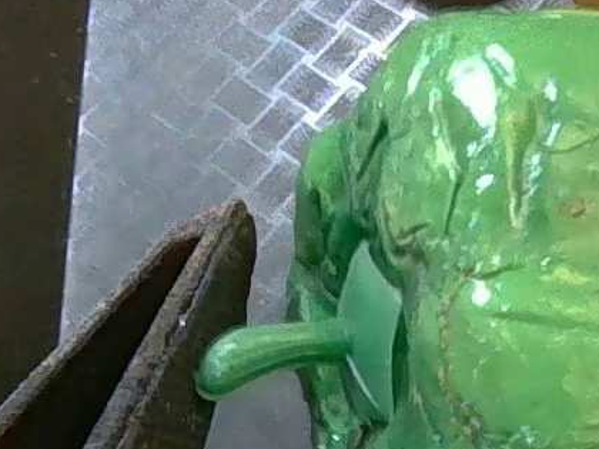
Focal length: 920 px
> Find the distance between the surface at x=146, y=374 and the camera. [cm]
9.2 cm.
> quick q: the surface at x=211, y=127 farther from cam than the surface at x=204, y=260? Write 1 for yes and 0 for no.
1
> Say how much deeper the surface at x=66, y=285 sits than the surface at x=401, y=332. [cm]
11.8 cm.
> Find the distance between the surface at x=211, y=127 and the surface at x=204, y=260. [cm]
10.6 cm.
> Give me the range from the camera to the surface at x=156, y=322. [cm]
9.9 cm.
> Quick one: depth of the surface at x=441, y=238, in cm?
8.7 cm.
